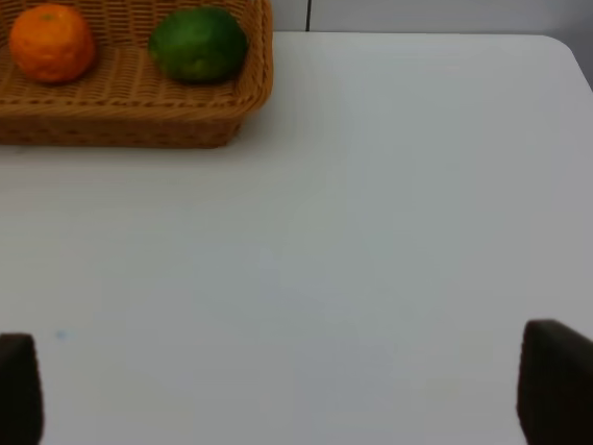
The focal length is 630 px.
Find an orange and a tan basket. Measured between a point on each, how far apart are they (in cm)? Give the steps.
Orange: pixel (52, 46), depth ≈ 55.6 cm
Tan basket: pixel (124, 105), depth ≈ 48.5 cm
Difference across the image ≈ 9.9 cm
Depth difference = 55.6 - 48.5 = 7.1 cm
Distance = √(difference across the image² + depth difference²) = √(9.9² + 7.1²) = 12.2 cm
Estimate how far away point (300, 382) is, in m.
0.402
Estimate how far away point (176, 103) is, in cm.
49.0
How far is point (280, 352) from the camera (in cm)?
41.6
